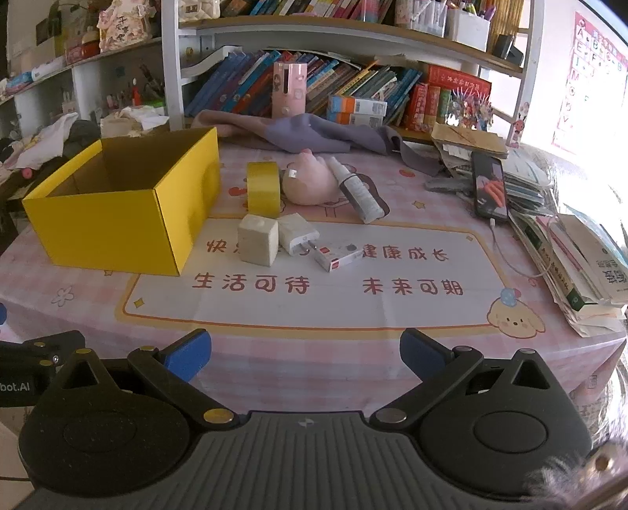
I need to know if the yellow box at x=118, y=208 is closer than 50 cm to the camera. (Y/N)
Y
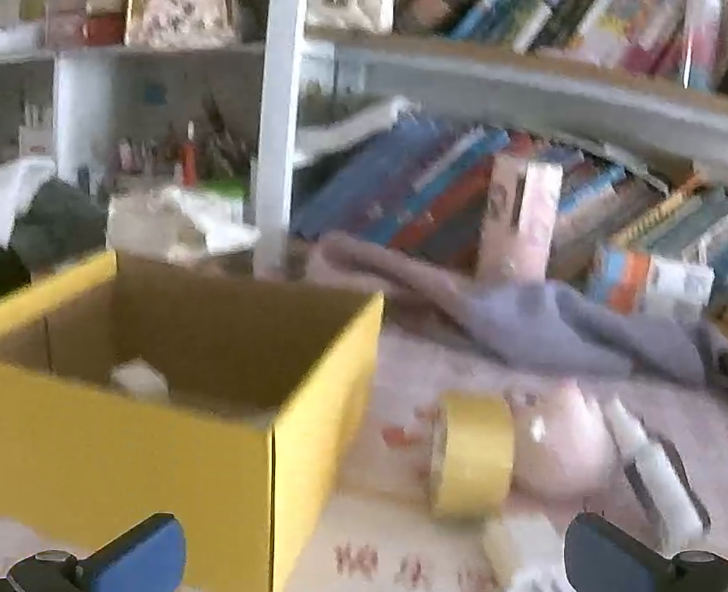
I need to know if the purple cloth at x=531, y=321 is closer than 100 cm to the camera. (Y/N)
Y
